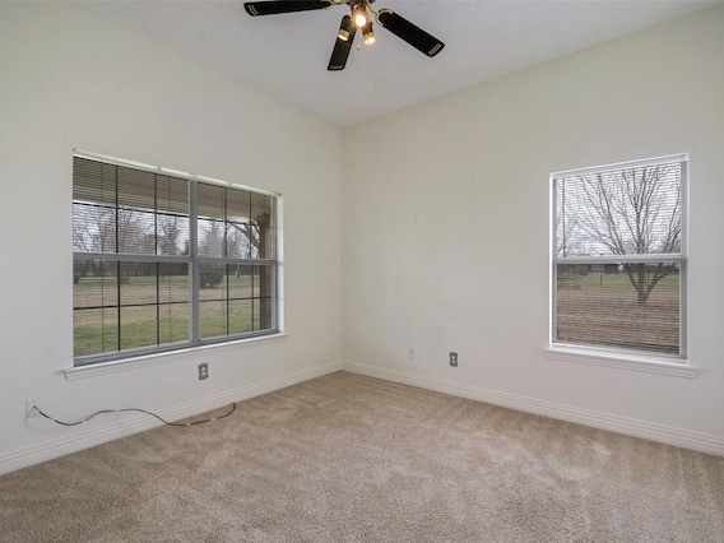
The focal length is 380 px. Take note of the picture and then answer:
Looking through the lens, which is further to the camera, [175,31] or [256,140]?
[256,140]

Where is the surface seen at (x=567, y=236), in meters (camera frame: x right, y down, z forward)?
(1.69, -0.29, 3.06)

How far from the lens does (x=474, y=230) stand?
3.45 metres

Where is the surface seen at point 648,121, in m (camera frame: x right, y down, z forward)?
(2.03, -1.06, 2.64)

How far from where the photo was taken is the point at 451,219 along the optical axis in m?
3.60

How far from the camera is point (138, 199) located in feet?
9.47

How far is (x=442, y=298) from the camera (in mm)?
3677

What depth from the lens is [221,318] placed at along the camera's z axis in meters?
3.45

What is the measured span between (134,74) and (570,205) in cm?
350

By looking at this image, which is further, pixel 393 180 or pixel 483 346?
pixel 393 180

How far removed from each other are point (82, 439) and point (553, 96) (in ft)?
14.0

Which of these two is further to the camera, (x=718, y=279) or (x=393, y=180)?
(x=393, y=180)

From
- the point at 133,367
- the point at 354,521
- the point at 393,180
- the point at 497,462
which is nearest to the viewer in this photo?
the point at 354,521

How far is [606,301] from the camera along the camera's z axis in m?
2.90

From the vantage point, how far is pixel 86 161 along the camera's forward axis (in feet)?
8.59

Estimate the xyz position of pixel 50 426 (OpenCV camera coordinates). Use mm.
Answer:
(-1970, 980, 2398)

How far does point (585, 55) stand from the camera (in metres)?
2.88

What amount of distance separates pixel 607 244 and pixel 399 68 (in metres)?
2.20

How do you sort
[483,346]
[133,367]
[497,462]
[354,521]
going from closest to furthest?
[354,521], [497,462], [133,367], [483,346]

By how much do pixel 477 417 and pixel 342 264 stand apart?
7.44 feet

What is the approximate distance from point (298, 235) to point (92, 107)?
1.99m

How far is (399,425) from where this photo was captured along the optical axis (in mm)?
2899

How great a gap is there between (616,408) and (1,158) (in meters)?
4.35
